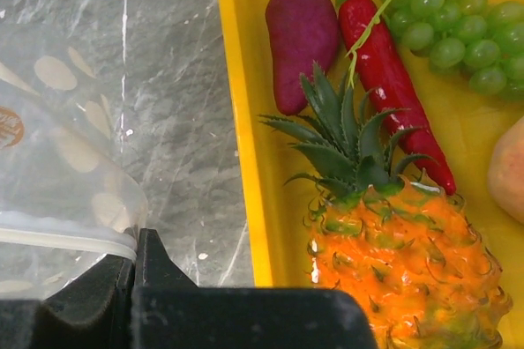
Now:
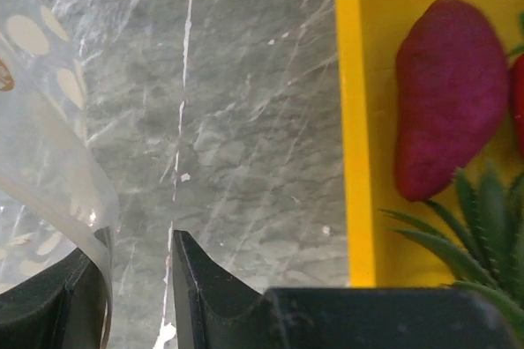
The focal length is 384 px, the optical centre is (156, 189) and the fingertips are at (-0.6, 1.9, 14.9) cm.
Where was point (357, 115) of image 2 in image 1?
[236, 63]
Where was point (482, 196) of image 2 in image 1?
[319, 89]
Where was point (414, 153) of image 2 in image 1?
[282, 76]
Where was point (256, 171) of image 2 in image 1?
[182, 118]
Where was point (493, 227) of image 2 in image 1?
[328, 106]
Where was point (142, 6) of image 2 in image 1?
[89, 8]
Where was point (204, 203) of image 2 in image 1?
[145, 149]
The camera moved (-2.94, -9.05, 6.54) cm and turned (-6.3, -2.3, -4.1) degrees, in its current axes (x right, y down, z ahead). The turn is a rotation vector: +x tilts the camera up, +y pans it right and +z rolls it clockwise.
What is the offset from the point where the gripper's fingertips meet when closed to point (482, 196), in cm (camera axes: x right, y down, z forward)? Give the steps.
Same point in image 1: (319, 89)
Lens distortion: small
With the camera's turn undone = (319, 89) rotated by (6.3, 2.3, 4.1) degrees = (352, 53)
Disparity in y = 53 - 196 = -143 px
Pixels from centre = 53 - 189 = -136 px
Depth = (focal length * move down - pixels from centre * move ahead) / disparity = (384 * (-9.05) - (-136) * 6.54) / (-143) = (-3475.2 - (-889.44)) / (-143) = -2585.76 / (-143) = 18.1 cm
Right of the camera ~ 15.6 cm
Down from the camera ~ 0.3 cm
Offset = (right, down, depth) - fingertips = (15.6, 0.3, 18.1) - (-0.6, 1.9, 14.9) = (16.2, -1.6, 3.2) cm
Between the fingers? no
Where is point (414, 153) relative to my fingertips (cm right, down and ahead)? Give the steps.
Same point in image 1: (282, 76)
Lens distortion: small
With the camera's turn undone = (282, 76) rotated by (6.3, 2.3, 4.1) degrees = (314, 37)
Disparity in y = 37 - 153 = -116 px
Pixels from centre = 37 - 189 = -152 px
Depth = (focal length * move down - pixels from centre * move ahead) / disparity = (384 * (-9.05) - (-152) * 6.54) / (-116) = (-3475.2 - (-994.08)) / (-116) = -2481.12 / (-116) = 21.4 cm
Right of the camera ~ 14.5 cm
Down from the camera ~ -2.0 cm
Offset = (right, down, depth) - fingertips = (14.5, -2.0, 21.4) - (-0.6, 1.9, 14.9) = (15.1, -3.9, 6.5) cm
Between the fingers? no
